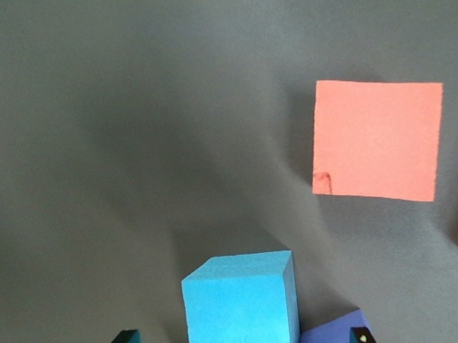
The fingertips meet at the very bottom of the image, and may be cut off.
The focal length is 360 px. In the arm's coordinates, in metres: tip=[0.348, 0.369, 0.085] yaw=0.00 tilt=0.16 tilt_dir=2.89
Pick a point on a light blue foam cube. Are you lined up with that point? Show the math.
Light blue foam cube: at (241, 317)
Going straight down, the gripper lands at: (258, 308)
Error right in the picture ≈ -0.010 m
Error up in the picture ≈ -0.006 m
Picture right, in the arm's axes = (cos(yaw), sin(yaw)) = (cos(0.00), sin(0.00)) = (1.000, 0.000)
Picture up, in the arm's axes = (-sin(yaw), cos(yaw)) = (0.000, 1.000)
Move = error right · picture right + error up · picture up = -0.010 · (1.000, 0.000) + (-0.006) · (0.000, 1.000) = (-0.010, -0.006) m
Goal = tip + move = (0.348, 0.369) + (-0.010, -0.006) = (0.338, 0.363) m
Distance to move = √((-0.010)² + (-0.006)²) = 0.012 m
Lined up (within 0.02 m)? 0.012 < 0.02, so yes
